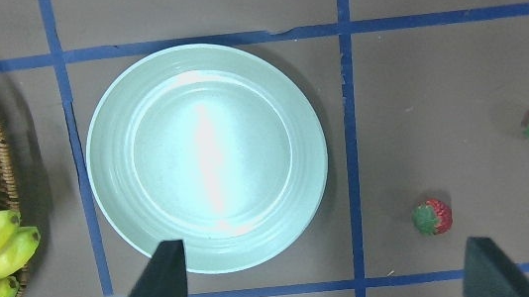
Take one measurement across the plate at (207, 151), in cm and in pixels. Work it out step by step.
True span ≈ 19.8 cm
Edges: (93, 117), (321, 198)
Apparent span = √((321 − 93)² + (198 − 117)²) = 242 px
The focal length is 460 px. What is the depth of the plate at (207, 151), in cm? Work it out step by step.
Depth = focal length × true span / apparent span = 460 × 19.8 / 242 = 37.6 cm
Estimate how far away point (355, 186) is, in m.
0.41
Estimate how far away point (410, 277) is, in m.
0.44
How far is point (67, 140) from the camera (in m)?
0.40
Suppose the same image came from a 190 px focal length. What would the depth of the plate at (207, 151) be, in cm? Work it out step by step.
Depth = focal length × true span / apparent span = 190 × 19.8 / 242 = 15.5 cm
